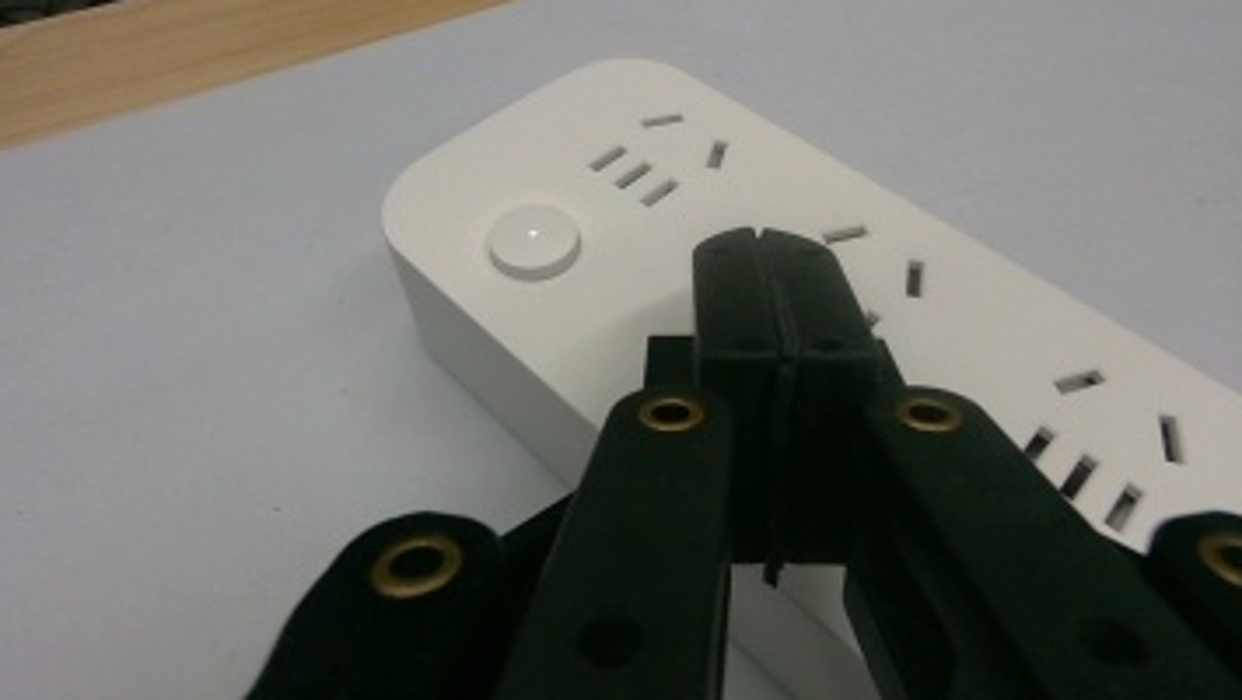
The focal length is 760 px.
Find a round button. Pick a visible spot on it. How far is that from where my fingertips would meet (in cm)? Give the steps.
Where the fingertips would meet: at (771, 346), depth ≈ 11.2 cm
Round button: at (537, 239), depth ≈ 12.2 cm
Forward = object depth - fingertip depth = 12.2 - 11.2 = 1.0 cm
Right of the fingertips ≈ -3.7 cm
Down from the fingertips ≈ -1.7 cm
Total distance = √(forward² + right² + down²) = √(1.0² + (-3.7)² + (-1.7)²) = 4.2 cm
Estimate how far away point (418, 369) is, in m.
0.149
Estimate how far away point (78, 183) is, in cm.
17.7
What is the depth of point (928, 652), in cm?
6.6
